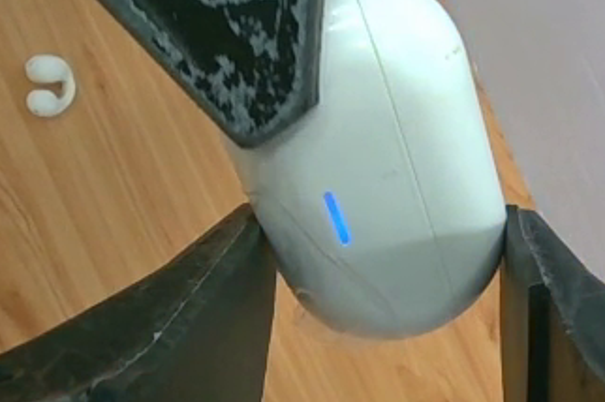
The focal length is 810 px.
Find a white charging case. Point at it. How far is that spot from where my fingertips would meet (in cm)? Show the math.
Where the fingertips would meet: pixel (374, 228), depth ≈ 14.9 cm
White charging case: pixel (372, 190), depth ≈ 12.1 cm
Forward = object depth - fingertip depth = 12.1 - 14.9 = -2.8 cm
Right of the fingertips ≈ 0.1 cm
Down from the fingertips ≈ -0.9 cm
Straight-line distance = sqrt(forward^2 + right^2 + down^2) = sqrt((-2.8)^2 + 0.1^2 + (-0.9)^2) = 2.9 cm
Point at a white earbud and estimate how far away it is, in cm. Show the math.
Position in the image: (47, 68)
Edge pixels: (49, 54), (52, 114)
Size in pixels = sqrt((52 - 49)^2 + (114 - 54)^2) = 60 px
Real size ≈ 2.7 cm
Depth = focal length * real size / size in pixels = 810 * 2.7 / 60 = 36.5 cm
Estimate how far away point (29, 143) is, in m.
0.360
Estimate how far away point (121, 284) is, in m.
0.371
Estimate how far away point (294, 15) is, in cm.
10.2
